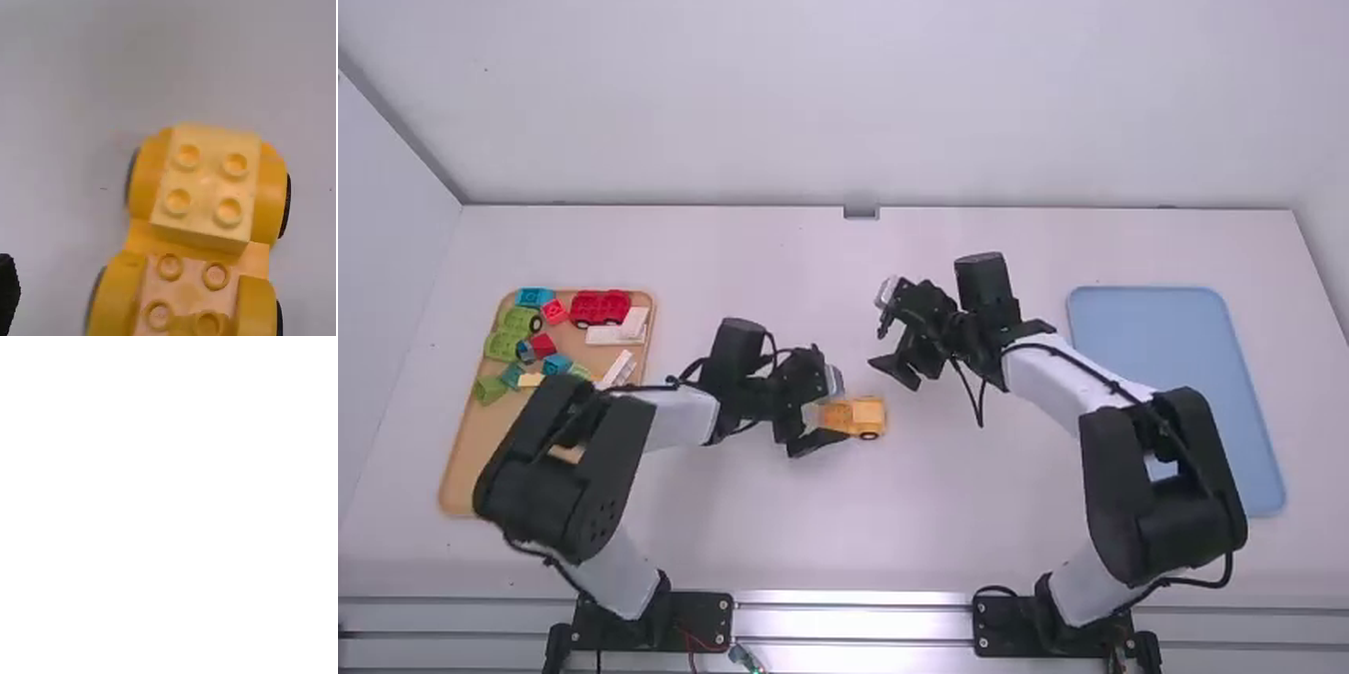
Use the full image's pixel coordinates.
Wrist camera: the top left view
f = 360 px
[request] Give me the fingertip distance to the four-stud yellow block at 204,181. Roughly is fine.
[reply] about 3 cm
